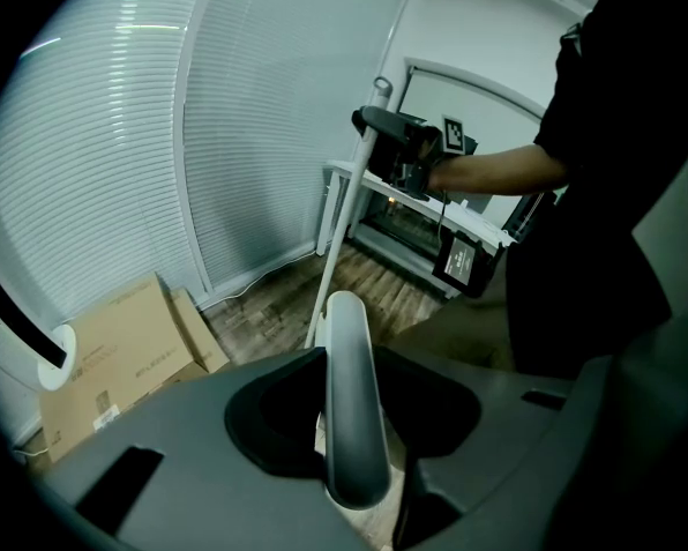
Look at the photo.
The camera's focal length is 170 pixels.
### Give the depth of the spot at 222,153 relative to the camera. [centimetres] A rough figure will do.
50 cm

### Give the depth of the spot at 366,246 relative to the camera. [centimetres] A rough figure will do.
169 cm

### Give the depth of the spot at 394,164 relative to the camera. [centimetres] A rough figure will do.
26 cm

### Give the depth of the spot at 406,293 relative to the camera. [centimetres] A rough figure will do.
133 cm

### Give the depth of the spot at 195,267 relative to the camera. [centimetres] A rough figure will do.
67 cm

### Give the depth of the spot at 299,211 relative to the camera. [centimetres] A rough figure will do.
107 cm

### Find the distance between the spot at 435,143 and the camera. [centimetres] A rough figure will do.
21 cm

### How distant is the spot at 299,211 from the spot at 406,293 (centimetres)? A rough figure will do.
100 cm

